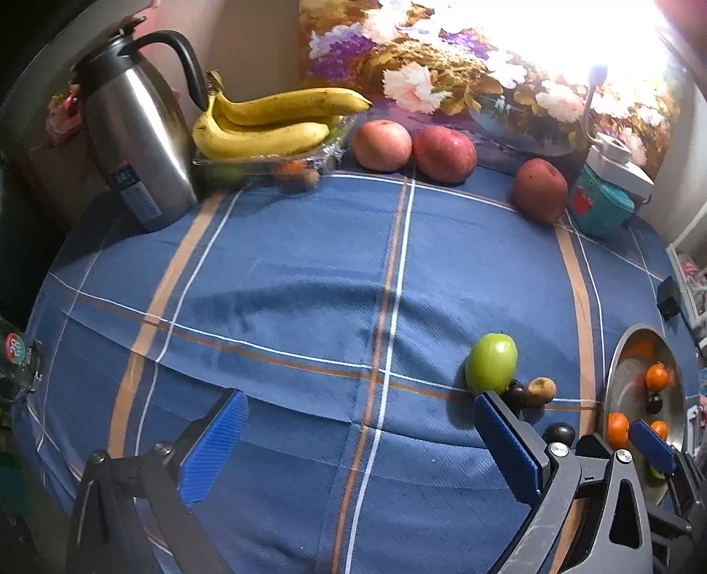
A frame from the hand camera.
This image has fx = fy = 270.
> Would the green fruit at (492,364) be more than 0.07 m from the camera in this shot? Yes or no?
Yes
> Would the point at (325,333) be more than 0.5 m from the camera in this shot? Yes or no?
No
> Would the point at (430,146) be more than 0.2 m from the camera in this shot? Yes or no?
Yes
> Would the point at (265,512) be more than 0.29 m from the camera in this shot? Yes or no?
No
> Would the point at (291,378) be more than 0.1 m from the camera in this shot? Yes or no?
Yes
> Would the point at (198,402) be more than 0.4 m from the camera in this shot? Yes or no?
No
